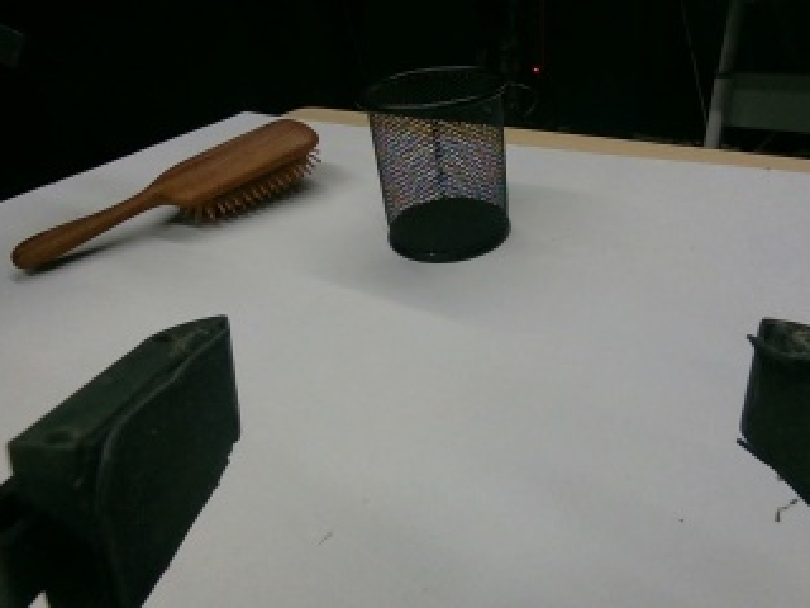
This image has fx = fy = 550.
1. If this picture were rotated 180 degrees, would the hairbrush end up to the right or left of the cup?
right
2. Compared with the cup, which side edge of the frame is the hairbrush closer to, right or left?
left
